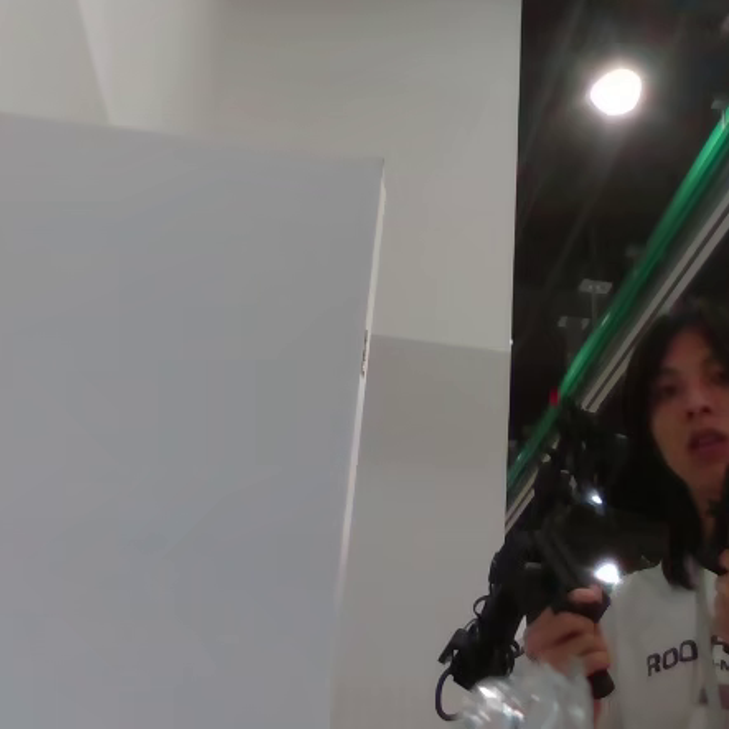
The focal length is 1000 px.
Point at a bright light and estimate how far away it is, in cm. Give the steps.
Position in the image: (617, 93)
Opposite edges: (603, 77), (634, 108)
Size in the image = √((634 - 603)² + (108 - 77)²) = 44 px
True size ≈ 16.8 cm
Distance = focal length · true size / size in the image = 1000 · 16.8 / 44 = 381.8 cm
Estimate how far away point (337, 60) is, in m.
2.445
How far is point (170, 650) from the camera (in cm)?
75.2
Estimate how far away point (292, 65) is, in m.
2.419
